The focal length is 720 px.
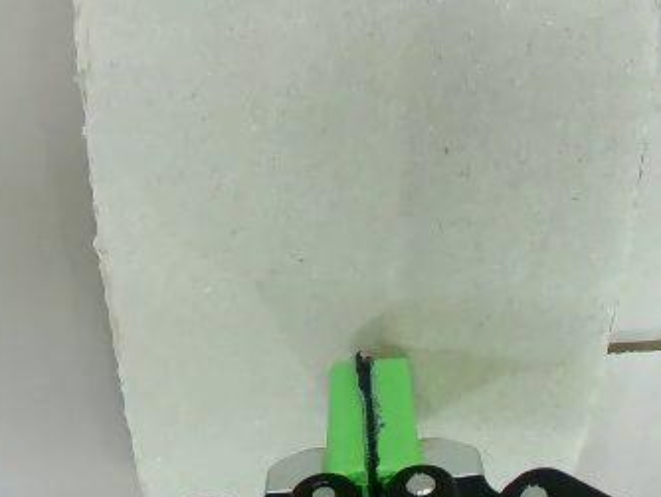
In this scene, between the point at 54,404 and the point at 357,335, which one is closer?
the point at 357,335

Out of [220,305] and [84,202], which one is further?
[84,202]

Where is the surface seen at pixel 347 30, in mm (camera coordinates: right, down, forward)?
(3, -37, 120)

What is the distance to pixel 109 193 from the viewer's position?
134 millimetres

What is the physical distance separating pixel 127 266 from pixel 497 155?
0.249ft

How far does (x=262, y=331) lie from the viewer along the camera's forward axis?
0.148 meters

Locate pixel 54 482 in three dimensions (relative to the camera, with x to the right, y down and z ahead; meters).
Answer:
(-0.131, 0.114, 0.316)

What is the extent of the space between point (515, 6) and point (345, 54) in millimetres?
31

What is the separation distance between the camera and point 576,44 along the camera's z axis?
119 millimetres

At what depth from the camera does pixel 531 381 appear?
155mm

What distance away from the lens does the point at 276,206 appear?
0.444 ft

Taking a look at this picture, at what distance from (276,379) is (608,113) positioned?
0.287 feet

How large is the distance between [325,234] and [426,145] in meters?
0.026

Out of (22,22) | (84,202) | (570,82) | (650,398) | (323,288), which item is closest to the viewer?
(570,82)

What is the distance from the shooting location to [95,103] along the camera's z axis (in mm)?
126

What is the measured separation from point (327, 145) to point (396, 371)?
46mm

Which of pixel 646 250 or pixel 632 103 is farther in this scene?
pixel 646 250

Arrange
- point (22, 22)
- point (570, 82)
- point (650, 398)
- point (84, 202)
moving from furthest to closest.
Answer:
1. point (650, 398)
2. point (84, 202)
3. point (22, 22)
4. point (570, 82)

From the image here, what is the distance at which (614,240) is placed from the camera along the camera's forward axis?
13.8cm

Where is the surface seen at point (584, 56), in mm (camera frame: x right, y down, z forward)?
(46, -34, 120)

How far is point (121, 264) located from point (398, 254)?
5.6cm

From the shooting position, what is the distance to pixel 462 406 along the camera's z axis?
16.1 centimetres

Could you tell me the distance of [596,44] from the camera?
0.119 meters
